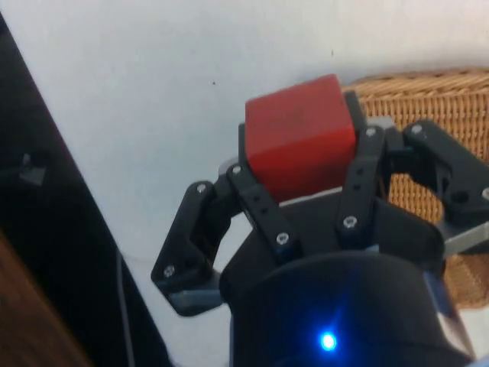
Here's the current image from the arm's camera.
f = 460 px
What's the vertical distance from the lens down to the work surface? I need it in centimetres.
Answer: 38.8 centimeters.
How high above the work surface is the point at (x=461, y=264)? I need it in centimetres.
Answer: 2.1 centimeters.
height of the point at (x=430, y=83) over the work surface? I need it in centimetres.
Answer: 6.1 centimeters.
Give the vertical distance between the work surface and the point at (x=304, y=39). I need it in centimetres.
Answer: 0.0 centimeters.
